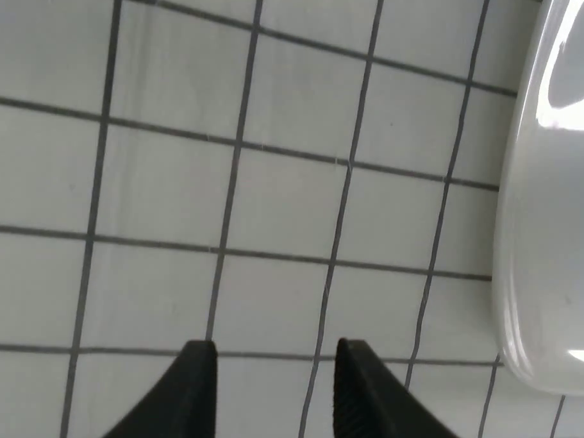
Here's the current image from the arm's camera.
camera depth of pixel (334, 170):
238 mm
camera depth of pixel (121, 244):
208 mm
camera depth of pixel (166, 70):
202 mm
